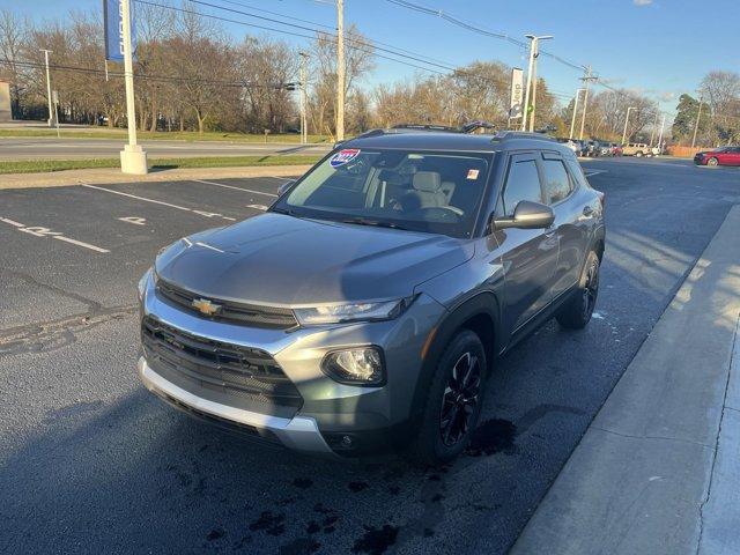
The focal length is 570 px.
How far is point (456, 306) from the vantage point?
288 centimetres

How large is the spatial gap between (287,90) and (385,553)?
72092mm

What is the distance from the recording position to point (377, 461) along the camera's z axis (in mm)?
2754

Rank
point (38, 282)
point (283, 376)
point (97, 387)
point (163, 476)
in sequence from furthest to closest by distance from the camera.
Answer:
point (38, 282) → point (97, 387) → point (163, 476) → point (283, 376)

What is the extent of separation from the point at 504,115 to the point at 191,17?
38002 millimetres

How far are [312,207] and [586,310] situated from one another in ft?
10.1

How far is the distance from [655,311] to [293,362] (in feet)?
16.6

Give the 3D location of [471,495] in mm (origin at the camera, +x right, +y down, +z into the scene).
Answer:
(523, 1127, 2959)

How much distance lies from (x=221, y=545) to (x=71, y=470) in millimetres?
1041

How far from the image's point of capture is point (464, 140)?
4.14m

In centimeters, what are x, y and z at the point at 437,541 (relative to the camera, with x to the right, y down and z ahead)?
(31, 120, 261)

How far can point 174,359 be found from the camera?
112 inches

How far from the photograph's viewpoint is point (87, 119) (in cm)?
7544

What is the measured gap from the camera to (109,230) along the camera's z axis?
9047mm

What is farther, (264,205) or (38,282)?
(264,205)

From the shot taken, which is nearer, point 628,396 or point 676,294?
point 628,396

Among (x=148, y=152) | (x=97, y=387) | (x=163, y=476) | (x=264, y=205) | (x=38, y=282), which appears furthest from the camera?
(x=148, y=152)

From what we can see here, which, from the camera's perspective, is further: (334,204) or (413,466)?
(334,204)

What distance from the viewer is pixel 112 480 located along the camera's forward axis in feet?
9.62

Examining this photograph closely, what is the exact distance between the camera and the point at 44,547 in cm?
246

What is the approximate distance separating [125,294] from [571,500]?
4.84 m

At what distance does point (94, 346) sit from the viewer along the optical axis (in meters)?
4.61

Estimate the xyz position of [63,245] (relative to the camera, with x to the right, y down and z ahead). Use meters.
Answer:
(-4.22, -0.44, 7.87)
